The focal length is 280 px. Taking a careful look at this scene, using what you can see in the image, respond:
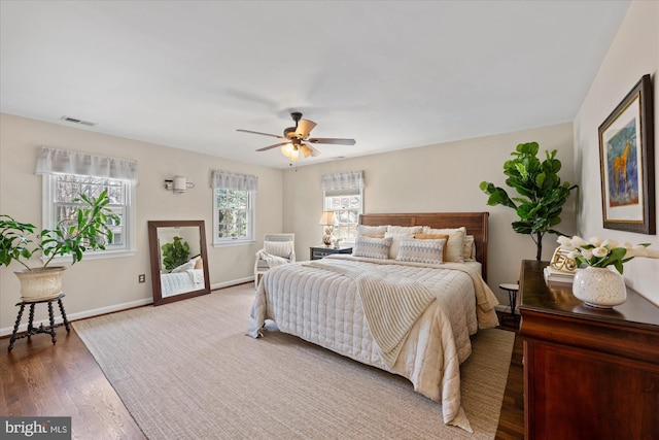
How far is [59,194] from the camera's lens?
11.5ft

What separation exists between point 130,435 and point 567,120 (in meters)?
5.04

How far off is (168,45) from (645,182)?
2.86 m

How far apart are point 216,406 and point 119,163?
11.8 feet

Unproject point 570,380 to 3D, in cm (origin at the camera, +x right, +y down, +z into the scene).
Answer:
(96, 64, 112)

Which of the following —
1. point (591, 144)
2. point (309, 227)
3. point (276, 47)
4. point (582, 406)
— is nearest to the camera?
point (582, 406)

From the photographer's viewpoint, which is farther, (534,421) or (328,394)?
(328,394)

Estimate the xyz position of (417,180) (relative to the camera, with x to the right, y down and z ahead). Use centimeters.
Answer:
(143, -64, 456)

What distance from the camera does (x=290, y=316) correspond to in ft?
9.46

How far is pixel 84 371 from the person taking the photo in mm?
2396

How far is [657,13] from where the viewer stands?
125cm

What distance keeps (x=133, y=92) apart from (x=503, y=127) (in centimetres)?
418

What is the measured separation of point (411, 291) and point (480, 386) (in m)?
0.88

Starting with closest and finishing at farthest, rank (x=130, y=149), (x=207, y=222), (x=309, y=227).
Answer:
(x=130, y=149) → (x=207, y=222) → (x=309, y=227)

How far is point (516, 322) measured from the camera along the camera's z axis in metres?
3.43

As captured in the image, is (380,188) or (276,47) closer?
(276,47)

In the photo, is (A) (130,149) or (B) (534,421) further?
(A) (130,149)

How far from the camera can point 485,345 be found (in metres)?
2.80

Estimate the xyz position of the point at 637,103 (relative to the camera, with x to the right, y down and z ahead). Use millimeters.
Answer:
(1543, -582, 1405)

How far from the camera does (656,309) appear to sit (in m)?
1.15

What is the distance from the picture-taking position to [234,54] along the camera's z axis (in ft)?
6.64

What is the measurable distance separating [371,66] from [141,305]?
14.6ft

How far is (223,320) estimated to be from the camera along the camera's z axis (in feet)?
11.6
